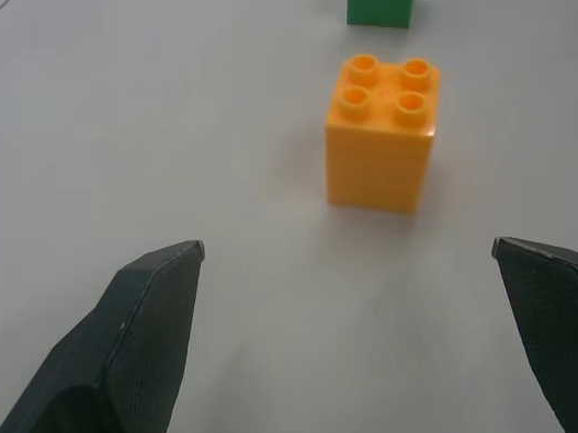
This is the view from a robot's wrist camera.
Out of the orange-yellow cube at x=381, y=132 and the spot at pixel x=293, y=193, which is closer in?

The orange-yellow cube at x=381, y=132.

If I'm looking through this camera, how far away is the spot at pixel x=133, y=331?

About 6.3 centimeters.

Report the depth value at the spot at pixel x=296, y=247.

About 14.1 centimeters.

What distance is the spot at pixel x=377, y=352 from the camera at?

About 11.5 centimeters.

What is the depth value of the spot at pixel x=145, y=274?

About 7.2 centimeters.

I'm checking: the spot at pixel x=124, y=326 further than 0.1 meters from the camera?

No.

